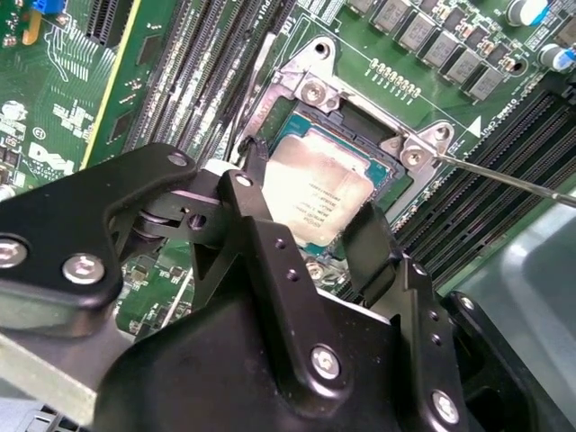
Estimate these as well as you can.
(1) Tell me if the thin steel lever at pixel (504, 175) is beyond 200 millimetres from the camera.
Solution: nope
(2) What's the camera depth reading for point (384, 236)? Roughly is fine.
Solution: roughly 131 millimetres
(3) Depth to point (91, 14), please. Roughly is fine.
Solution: roughly 115 millimetres
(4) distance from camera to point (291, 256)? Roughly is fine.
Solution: roughly 86 millimetres
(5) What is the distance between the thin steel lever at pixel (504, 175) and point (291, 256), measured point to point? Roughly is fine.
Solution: roughly 73 millimetres
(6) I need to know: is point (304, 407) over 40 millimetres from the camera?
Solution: yep
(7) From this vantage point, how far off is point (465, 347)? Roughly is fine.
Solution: roughly 108 millimetres
